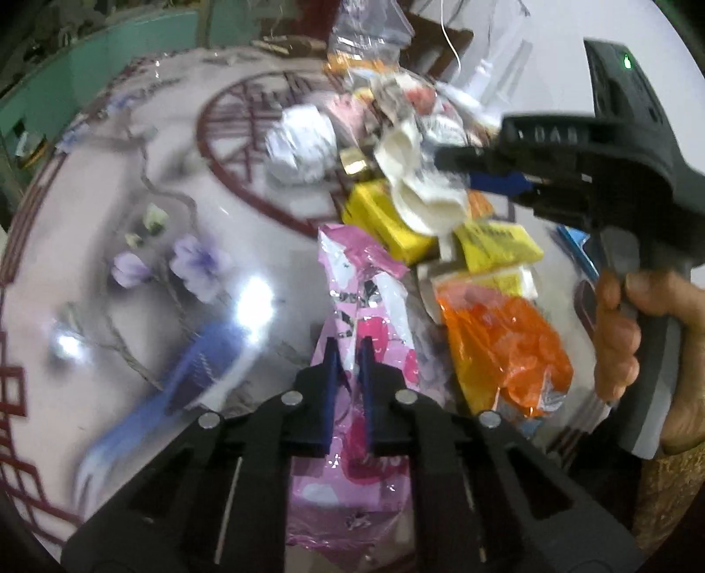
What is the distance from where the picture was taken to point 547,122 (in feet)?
0.252

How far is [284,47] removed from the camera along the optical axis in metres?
0.378

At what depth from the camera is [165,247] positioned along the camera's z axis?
0.152 m

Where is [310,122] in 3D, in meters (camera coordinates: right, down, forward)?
(-0.032, -0.122, 0.188)

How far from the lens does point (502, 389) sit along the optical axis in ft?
0.402

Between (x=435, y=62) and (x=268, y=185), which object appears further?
(x=435, y=62)

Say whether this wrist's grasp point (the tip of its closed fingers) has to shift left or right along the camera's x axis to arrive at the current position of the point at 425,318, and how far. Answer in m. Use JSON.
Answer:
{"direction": "right", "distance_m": 0.053}

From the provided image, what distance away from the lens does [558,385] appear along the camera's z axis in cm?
11.1

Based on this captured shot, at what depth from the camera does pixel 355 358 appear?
11.0 cm

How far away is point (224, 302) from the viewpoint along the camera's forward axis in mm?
148

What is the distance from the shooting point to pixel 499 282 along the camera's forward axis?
0.637ft

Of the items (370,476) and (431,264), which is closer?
(370,476)

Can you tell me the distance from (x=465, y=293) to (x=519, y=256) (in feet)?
0.211

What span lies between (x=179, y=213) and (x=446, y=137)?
7.99 inches

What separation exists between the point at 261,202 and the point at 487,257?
167 millimetres

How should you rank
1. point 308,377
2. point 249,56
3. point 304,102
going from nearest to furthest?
point 308,377 < point 304,102 < point 249,56

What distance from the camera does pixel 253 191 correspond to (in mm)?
197

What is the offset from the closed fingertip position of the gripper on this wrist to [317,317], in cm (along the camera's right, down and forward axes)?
(-2.0, -1.0, 3.2)

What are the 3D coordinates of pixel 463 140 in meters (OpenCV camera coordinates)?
(0.083, -0.101, 0.171)

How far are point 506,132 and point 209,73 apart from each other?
0.449 meters

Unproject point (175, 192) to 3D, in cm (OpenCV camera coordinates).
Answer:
(-13.9, -6.6, 17.5)

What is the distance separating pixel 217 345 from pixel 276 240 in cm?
8.1

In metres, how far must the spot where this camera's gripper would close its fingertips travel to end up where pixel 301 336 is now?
0.036

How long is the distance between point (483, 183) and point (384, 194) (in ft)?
0.230

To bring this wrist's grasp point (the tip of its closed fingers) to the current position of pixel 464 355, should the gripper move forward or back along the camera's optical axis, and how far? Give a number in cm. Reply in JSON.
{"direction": "forward", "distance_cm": 2.0}

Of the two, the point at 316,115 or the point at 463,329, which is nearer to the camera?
the point at 463,329

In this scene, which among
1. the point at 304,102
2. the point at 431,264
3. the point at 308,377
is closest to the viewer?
the point at 308,377
